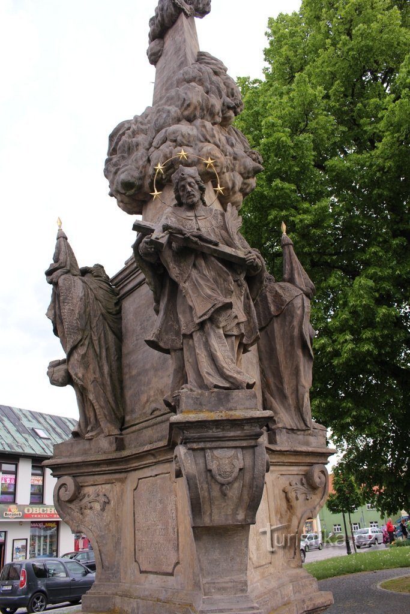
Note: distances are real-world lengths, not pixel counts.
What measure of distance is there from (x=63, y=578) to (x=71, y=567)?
66 cm

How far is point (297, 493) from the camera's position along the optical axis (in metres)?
5.64

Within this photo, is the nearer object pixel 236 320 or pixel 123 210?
pixel 236 320

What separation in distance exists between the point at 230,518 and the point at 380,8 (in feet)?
44.6

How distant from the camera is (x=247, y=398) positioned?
4.33 meters

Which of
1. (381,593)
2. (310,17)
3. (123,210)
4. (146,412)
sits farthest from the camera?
(310,17)

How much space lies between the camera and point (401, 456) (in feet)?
37.7

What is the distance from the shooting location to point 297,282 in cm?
639

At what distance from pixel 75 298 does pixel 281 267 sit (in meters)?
6.02

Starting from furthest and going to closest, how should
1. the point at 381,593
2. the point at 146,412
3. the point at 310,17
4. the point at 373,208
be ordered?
the point at 310,17
the point at 373,208
the point at 381,593
the point at 146,412

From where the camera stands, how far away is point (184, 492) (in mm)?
4750

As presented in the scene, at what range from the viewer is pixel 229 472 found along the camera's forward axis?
13.5 ft

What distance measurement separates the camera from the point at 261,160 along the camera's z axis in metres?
7.05

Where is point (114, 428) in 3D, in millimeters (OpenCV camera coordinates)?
(-969, 1308, 6121)

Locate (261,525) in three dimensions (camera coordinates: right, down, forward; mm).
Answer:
(498, 1931, 5020)

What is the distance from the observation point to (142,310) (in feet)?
21.2

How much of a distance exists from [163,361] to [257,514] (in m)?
1.74

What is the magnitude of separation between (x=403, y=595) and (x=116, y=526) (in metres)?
6.08

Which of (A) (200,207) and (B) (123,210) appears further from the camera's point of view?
(B) (123,210)

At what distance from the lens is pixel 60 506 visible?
19.2ft

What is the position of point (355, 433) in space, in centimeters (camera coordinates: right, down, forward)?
(290, 245, 1096)

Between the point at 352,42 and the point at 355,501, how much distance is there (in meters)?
22.7

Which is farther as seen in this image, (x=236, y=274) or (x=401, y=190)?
(x=401, y=190)
